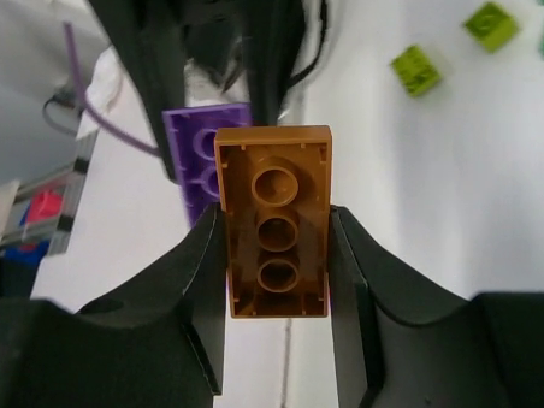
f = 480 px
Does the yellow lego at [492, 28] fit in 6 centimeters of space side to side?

Yes.

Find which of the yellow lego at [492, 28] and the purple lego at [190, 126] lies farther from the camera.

The yellow lego is more distant.

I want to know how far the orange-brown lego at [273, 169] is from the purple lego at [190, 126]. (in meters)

Best guess: 0.070 meters.

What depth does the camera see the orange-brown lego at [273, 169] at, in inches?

4.9 inches from the camera.

